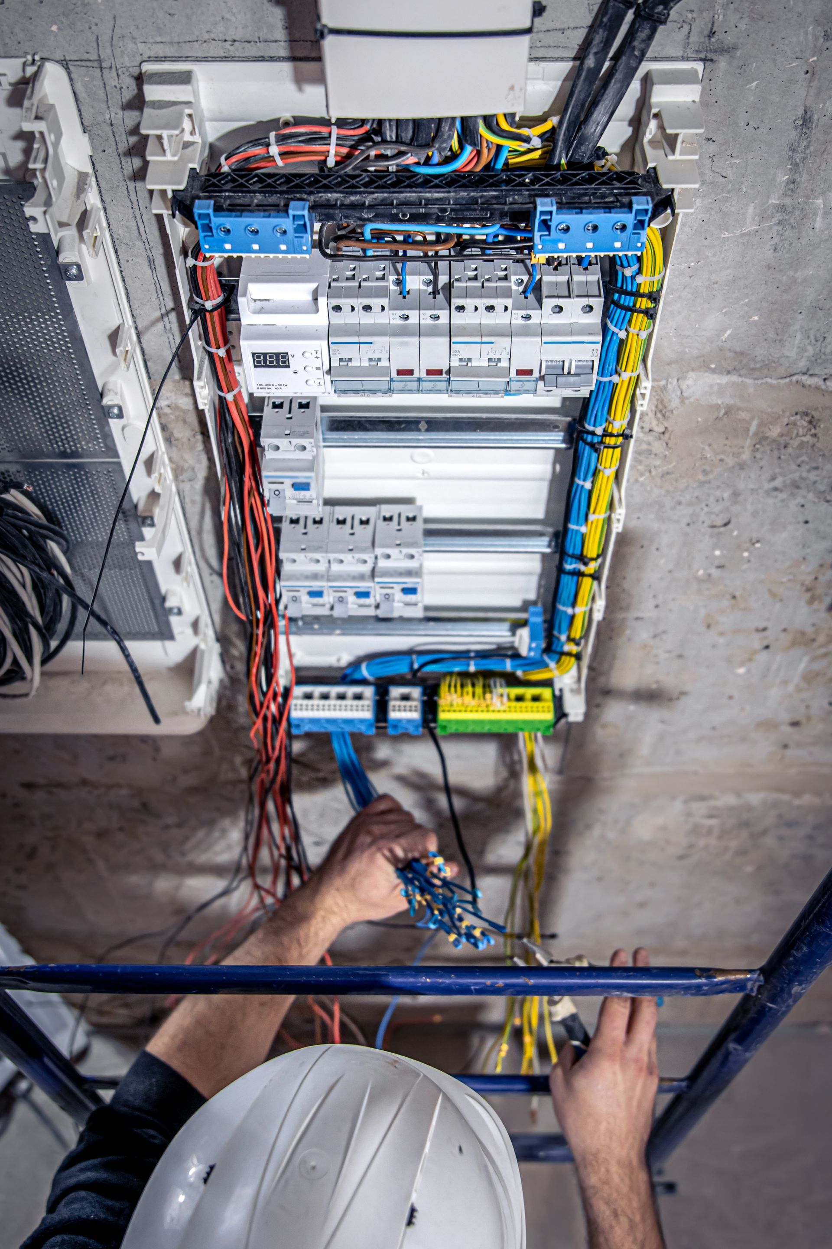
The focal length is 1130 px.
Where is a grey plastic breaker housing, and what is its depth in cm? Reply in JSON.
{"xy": [570, 326], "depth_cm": 69.3}
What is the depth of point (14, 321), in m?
0.721
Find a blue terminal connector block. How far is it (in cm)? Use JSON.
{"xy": [590, 229], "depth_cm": 65.6}
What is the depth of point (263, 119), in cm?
68.2
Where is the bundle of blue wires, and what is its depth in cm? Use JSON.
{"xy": [590, 450], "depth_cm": 76.4}
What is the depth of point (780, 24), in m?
0.638
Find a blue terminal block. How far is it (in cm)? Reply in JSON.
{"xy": [253, 230], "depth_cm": 66.1}
